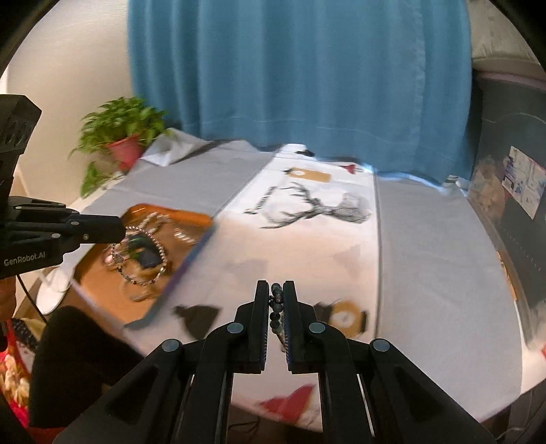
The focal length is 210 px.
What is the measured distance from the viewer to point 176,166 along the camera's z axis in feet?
2.087

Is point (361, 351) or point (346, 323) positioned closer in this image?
point (361, 351)

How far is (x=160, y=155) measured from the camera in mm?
648

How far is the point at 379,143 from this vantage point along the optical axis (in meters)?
0.490

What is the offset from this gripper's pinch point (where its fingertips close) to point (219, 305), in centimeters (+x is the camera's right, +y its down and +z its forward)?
(-7.2, 6.1, 13.0)

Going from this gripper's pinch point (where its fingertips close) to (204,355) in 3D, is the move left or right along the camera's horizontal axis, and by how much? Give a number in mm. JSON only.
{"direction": "left", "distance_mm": 24}

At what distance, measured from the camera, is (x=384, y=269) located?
0.964ft

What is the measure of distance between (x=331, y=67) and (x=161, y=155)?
2.047 ft

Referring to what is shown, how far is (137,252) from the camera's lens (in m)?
0.280

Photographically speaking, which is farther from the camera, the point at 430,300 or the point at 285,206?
the point at 285,206

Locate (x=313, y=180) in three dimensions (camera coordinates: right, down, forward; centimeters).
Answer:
(9.9, -12.7, 51.5)

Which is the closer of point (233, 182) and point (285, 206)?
point (285, 206)

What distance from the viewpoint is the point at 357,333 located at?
221 mm

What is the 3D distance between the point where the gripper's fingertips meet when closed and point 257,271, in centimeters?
17.8

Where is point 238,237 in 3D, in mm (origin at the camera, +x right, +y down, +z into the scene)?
(-61, 11, 362)

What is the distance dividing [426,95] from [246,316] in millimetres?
642

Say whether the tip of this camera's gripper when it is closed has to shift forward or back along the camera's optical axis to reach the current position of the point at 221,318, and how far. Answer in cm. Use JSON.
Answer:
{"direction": "forward", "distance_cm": 11.6}

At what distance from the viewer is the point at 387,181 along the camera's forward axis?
523 millimetres

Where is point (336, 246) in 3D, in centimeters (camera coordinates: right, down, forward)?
(10.5, 2.5, 33.8)

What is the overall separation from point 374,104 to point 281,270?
1.602 ft

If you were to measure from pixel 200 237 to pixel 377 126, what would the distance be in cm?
51.8

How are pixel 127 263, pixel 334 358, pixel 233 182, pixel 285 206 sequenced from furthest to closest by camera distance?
pixel 233 182 > pixel 285 206 > pixel 127 263 > pixel 334 358

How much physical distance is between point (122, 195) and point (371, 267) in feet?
2.205

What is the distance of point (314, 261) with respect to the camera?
1.033ft

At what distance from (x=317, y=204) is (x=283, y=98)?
0.388 meters

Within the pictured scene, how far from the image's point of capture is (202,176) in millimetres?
561

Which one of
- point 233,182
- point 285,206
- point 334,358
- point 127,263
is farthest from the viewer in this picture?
point 233,182
